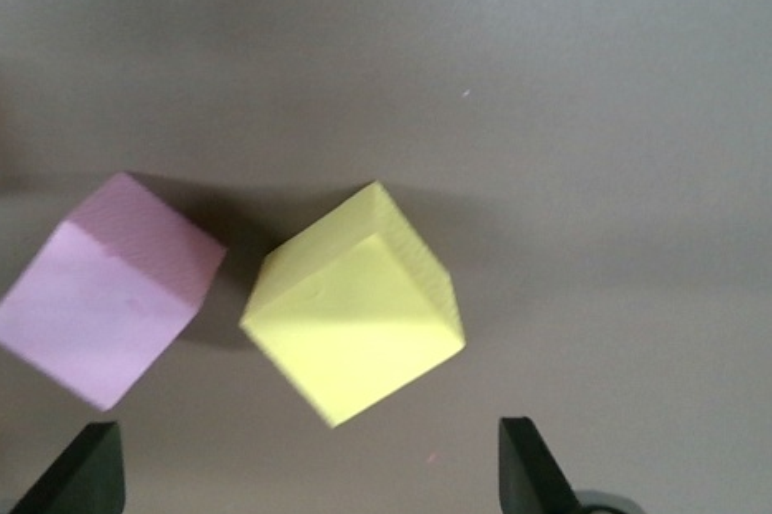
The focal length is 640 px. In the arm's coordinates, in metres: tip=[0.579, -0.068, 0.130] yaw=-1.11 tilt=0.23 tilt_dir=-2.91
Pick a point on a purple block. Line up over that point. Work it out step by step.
Purple block: pixel (124, 270)
Spot straight below the gripper: (333, 290)
Gap right in the picture: about -0.077 m
Gap up in the picture: about 0.007 m
Picture right, in the arm's axes = (cos(yaw), sin(yaw)) = (cos(-1.11), sin(-1.11)) = (0.445, -0.896)
Picture up, in the arm's axes = (-sin(yaw), cos(yaw)) = (0.896, 0.445)
Move = gap right * picture right + gap up * picture up = -0.077 * (0.445, -0.896) + 0.007 * (0.896, 0.445) = (-0.028, 0.072) m
Goal = tip + move = (0.579, -0.068) + (-0.028, 0.072) = (0.551, 0.004) m
Length of the move = sqrt((-0.028)^2 + 0.072^2) = 0.077 m
Lined up before the move (within 0.02 m)? 0.077 >= 0.02, so no
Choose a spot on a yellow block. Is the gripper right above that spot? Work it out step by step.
Yellow block: pixel (352, 306)
Spot straight below the gripper: (333, 290)
Gap right in the picture: about 0.007 m
Gap up in the picture: about -0.006 m
Picture right, in the arm's axes = (cos(yaw), sin(yaw)) = (cos(-1.11), sin(-1.11)) = (0.445, -0.896)
Picture up, in the arm's axes = (-sin(yaw), cos(yaw)) = (0.896, 0.445)
Move = gap right * picture right + gap up * picture up = 0.007 * (0.445, -0.896) + (-0.006) * (0.896, 0.445) = (-0.002, -0.009) m
Goal = tip + move = (0.579, -0.068) + (-0.002, -0.009) = (0.577, -0.077) m
Length of the move = sqrt((-0.002)^2 + (-0.009)^2) = 0.009 m
Lined up (within 0.02 m)? 0.009 < 0.02, so yes
